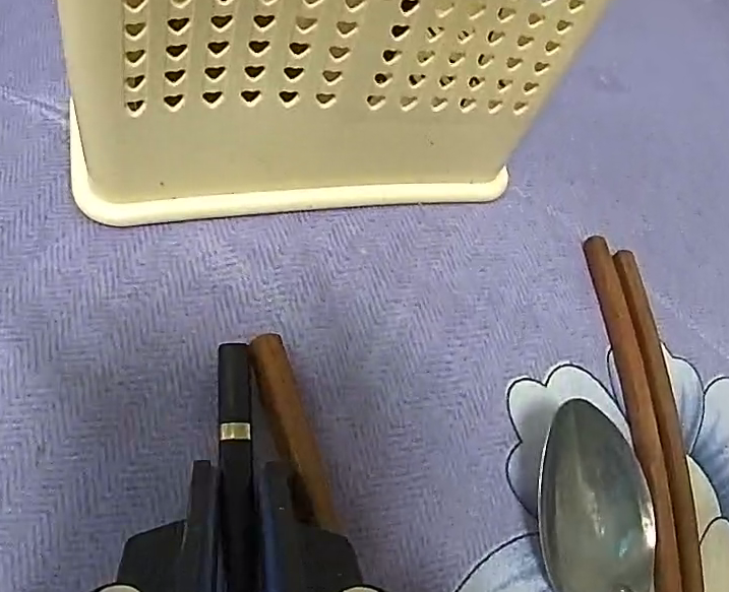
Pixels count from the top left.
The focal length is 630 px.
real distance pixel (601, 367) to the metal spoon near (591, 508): 5.3 centimeters
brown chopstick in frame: yes
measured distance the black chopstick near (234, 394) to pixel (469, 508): 6.1 centimeters
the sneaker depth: not in view
